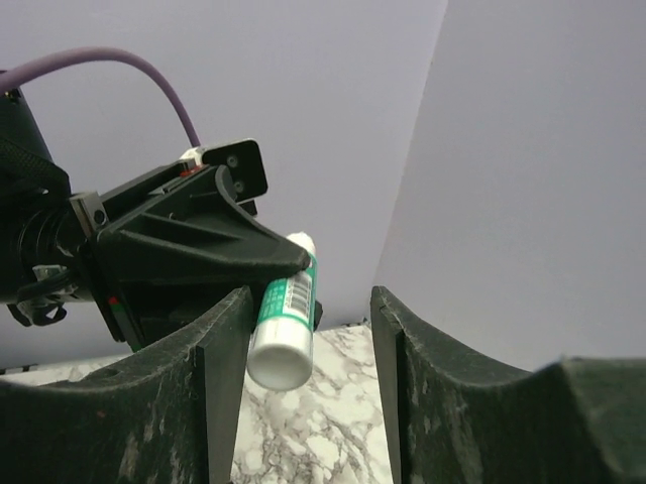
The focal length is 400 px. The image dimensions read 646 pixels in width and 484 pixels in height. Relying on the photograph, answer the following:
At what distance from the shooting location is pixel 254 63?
23.84 inches

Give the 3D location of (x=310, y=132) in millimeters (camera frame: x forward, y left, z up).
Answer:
(701, 28, 199)

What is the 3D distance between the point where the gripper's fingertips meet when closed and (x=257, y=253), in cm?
2.7

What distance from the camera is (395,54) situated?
71.4cm

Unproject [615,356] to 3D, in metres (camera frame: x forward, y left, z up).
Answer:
(0.506, -0.375, -0.145)

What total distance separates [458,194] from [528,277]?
19.7 cm

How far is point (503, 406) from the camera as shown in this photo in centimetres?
4.3

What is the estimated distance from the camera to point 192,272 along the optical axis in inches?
6.07

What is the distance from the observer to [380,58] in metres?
0.70

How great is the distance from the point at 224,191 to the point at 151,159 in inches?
17.80

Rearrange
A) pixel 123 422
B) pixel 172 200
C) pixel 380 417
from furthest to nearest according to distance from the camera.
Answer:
pixel 380 417
pixel 172 200
pixel 123 422

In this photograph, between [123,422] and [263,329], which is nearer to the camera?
[123,422]

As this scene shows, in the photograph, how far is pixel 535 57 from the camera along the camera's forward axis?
1.934 feet

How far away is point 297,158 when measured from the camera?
711 mm

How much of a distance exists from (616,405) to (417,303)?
2.668ft

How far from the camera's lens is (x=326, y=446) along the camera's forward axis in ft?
1.93

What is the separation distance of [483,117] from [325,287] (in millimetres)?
463

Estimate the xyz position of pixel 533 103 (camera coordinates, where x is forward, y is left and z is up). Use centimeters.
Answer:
(59.5, -31.5, 21.5)

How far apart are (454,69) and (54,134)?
25.78 inches

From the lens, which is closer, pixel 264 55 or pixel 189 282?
pixel 189 282

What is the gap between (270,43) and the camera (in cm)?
60.4

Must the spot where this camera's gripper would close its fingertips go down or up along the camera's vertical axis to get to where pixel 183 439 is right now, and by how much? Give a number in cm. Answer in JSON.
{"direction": "down", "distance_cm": 1.8}

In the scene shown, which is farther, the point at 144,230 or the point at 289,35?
the point at 289,35

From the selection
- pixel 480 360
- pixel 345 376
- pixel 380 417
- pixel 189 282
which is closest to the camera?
pixel 480 360

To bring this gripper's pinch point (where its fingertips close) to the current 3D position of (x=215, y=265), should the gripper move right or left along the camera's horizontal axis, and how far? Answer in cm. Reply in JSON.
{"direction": "left", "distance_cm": 3.6}

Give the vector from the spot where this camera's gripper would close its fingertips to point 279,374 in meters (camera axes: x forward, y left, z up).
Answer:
(-0.032, 0.008, -0.019)

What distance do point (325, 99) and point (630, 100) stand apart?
43.6cm
